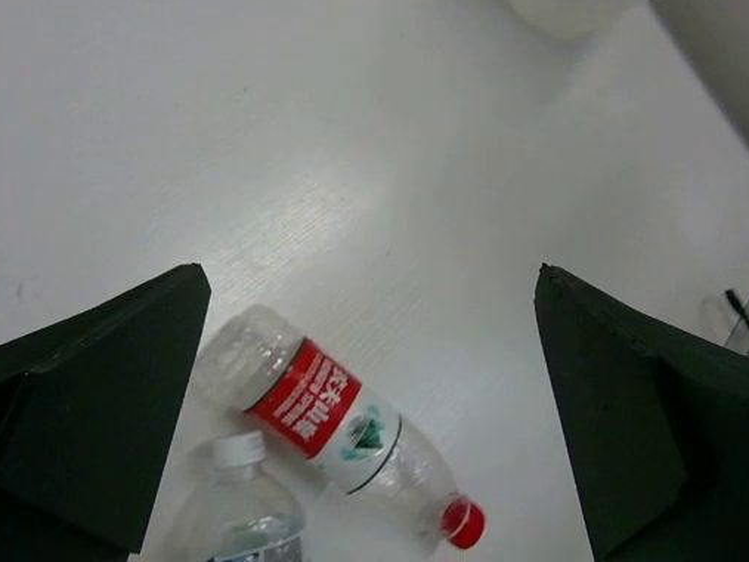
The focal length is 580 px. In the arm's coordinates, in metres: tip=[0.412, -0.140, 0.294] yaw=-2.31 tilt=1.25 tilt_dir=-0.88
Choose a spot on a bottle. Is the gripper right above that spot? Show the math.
Bottle: at (259, 368)
Spot straight below the gripper: (225, 362)
Gap right in the image: about 0.018 m
Gap up in the image: about -0.005 m
Image right, in the arm's axes = (cos(yaw), sin(yaw)) = (cos(-2.31), sin(-2.31)) = (-0.674, -0.739)
Image up, in the arm's axes = (-sin(yaw), cos(yaw)) = (0.739, -0.674)
Move = gap right * image right + gap up * image up = 0.018 * (-0.674, -0.739) + (-0.005) * (0.739, -0.674) = (-0.016, -0.010) m
Target = tip + move = (0.412, -0.140) + (-0.016, -0.010) = (0.396, -0.150) m
Distance to move = sqrt((-0.016)^2 + (-0.010)^2) = 0.019 m
Lined up (within 0.02 m)? 0.019 < 0.02, so yes
